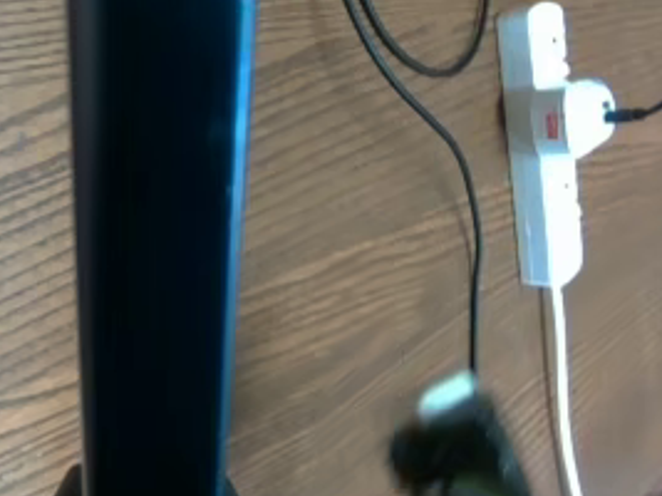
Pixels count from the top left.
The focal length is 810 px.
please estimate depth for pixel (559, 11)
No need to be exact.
63 centimeters
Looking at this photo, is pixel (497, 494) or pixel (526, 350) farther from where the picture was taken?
Pixel (526, 350)
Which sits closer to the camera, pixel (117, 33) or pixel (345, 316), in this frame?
Pixel (117, 33)
